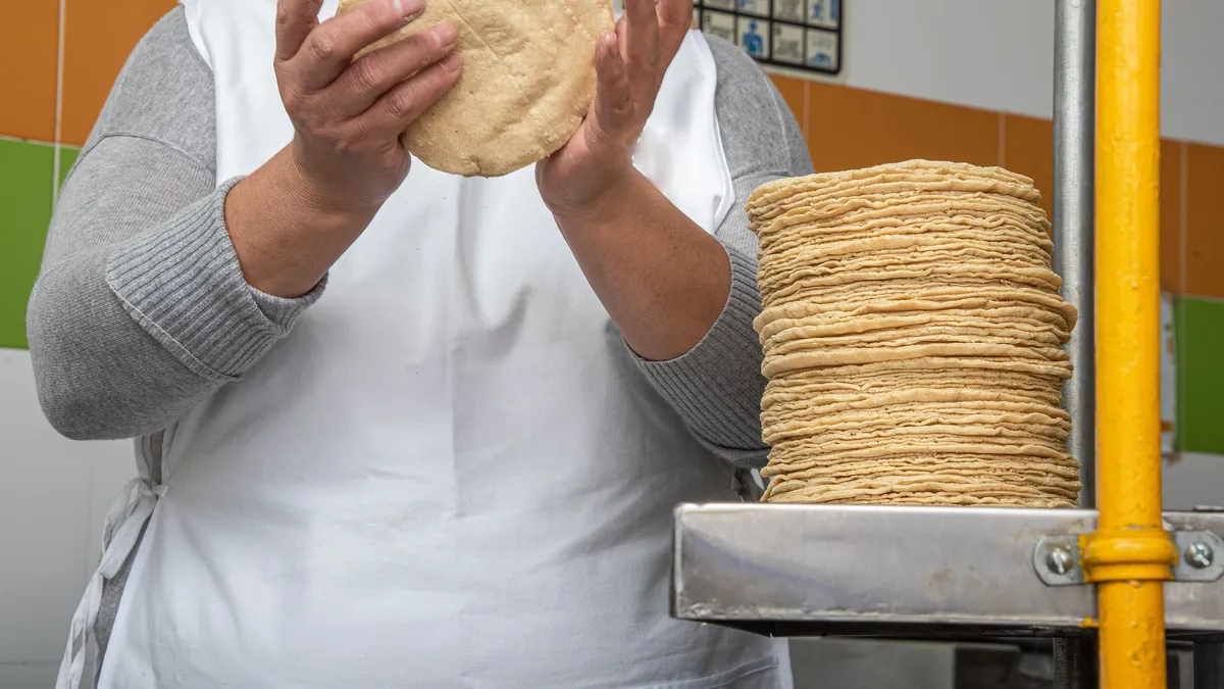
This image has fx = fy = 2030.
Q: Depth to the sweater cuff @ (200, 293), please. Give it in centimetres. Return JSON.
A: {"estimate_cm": 125.4}
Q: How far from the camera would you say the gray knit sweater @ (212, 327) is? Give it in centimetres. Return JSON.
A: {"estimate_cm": 126.9}
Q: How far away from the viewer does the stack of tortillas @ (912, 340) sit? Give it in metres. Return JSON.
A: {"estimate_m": 1.077}
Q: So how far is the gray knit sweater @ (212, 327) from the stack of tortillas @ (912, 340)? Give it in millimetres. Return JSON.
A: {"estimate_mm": 453}
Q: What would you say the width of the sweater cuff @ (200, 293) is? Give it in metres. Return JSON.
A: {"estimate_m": 0.113}
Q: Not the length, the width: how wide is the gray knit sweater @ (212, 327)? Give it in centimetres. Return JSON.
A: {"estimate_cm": 46.5}
